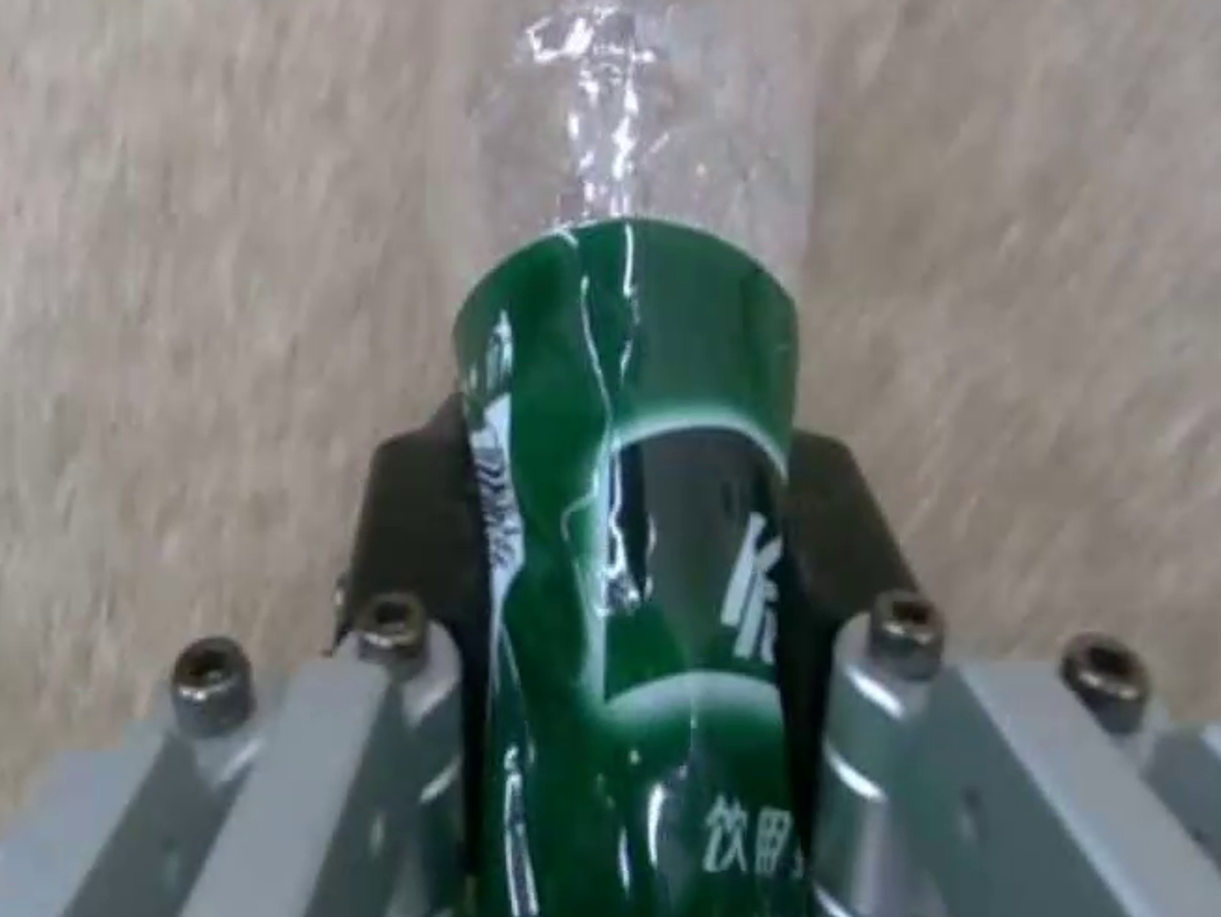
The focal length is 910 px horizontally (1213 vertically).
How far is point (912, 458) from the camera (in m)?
0.157
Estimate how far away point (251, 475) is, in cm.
16.7
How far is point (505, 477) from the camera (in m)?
0.104
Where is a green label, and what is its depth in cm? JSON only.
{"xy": [626, 350], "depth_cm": 10.2}
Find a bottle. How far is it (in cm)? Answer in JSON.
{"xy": [577, 256], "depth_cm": 10.6}
